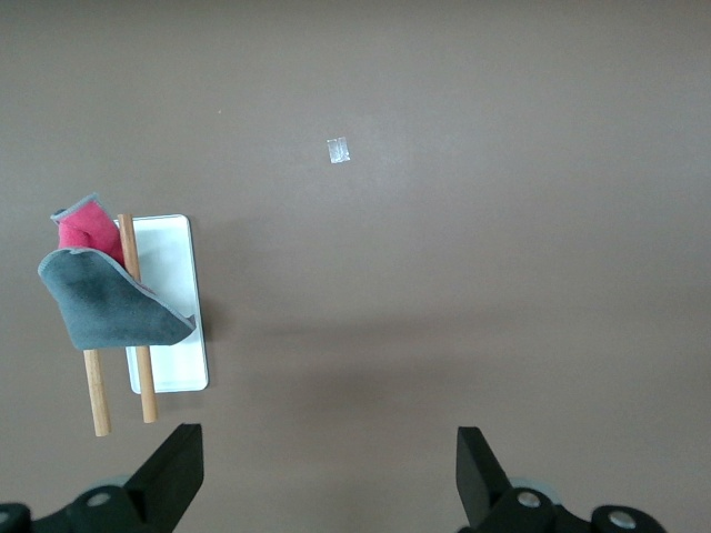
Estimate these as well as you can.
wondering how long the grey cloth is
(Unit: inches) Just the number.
5.3
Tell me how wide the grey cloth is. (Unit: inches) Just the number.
3.4
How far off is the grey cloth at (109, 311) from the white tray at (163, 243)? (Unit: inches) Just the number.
6.0
